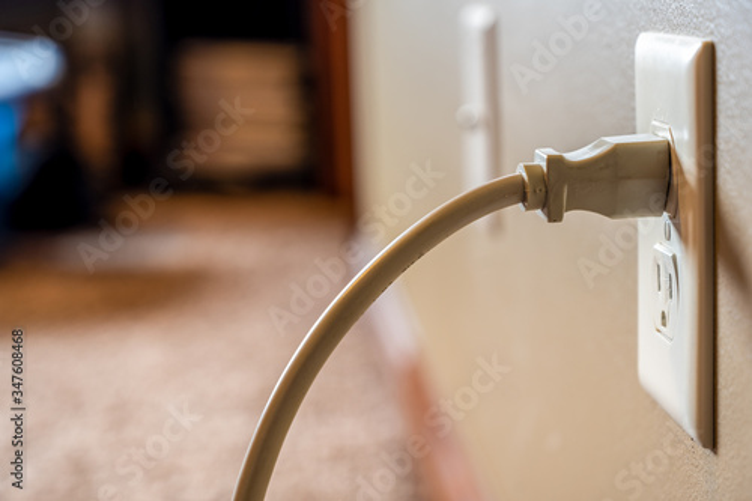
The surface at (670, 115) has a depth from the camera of 392 millimetres.
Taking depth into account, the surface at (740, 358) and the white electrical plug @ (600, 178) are 64 millimetres apart.
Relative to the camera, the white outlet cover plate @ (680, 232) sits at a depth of 391 millimetres.
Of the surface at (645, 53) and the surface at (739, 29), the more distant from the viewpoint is the surface at (645, 53).
